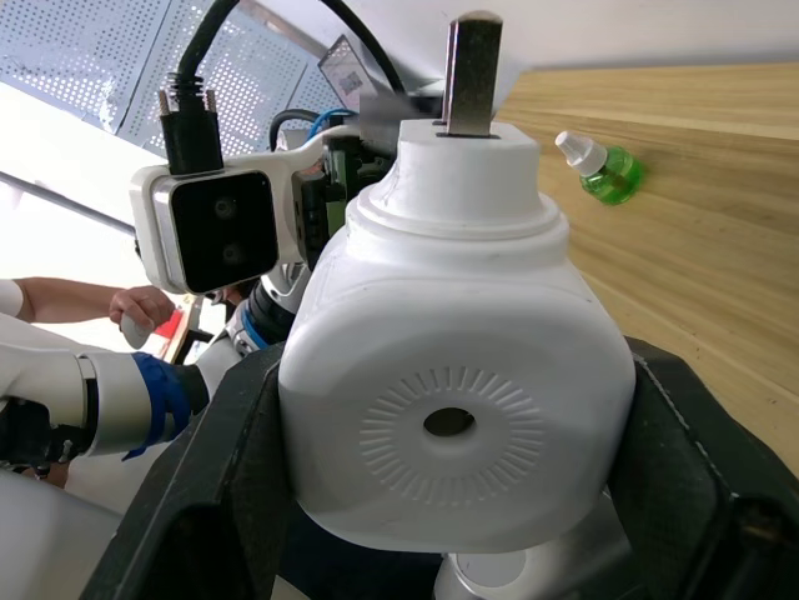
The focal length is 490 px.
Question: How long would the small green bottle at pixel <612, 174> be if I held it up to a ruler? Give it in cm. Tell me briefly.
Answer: 7.7 cm end to end.

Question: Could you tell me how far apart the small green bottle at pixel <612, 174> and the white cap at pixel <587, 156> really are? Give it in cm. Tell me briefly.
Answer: 2.7 cm or so.

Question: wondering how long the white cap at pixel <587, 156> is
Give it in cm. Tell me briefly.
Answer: Roughly 4.4 cm.

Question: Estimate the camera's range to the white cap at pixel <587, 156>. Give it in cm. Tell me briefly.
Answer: I'd estimate 40.0 cm.

